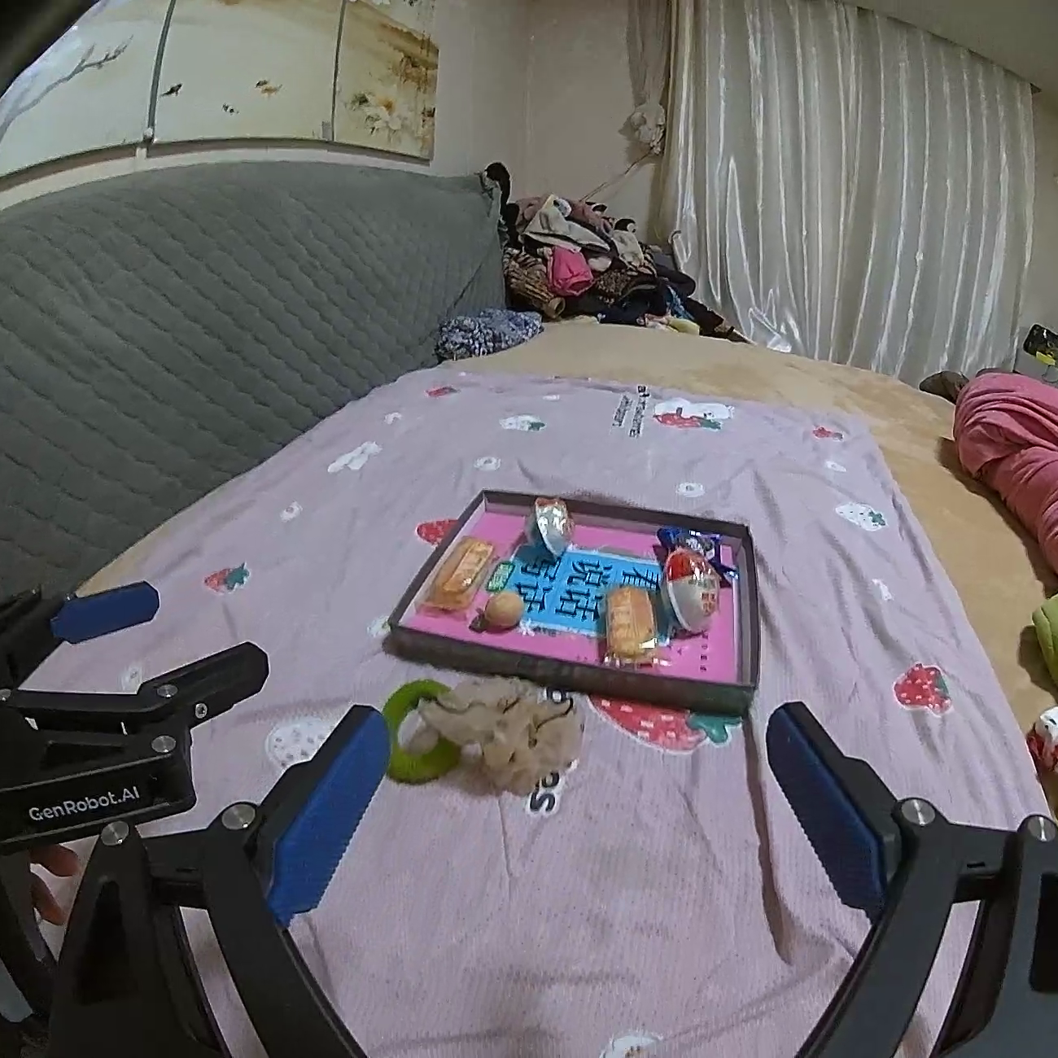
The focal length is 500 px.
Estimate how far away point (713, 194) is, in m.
1.889
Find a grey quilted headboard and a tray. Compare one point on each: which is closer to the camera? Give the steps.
Grey quilted headboard: at (226, 347), depth ≈ 62.6 cm
Tray: at (601, 538), depth ≈ 54.5 cm
Compare the depths: 54.5 < 62.6
Closer: tray
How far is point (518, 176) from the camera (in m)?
1.979
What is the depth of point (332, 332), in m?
0.875
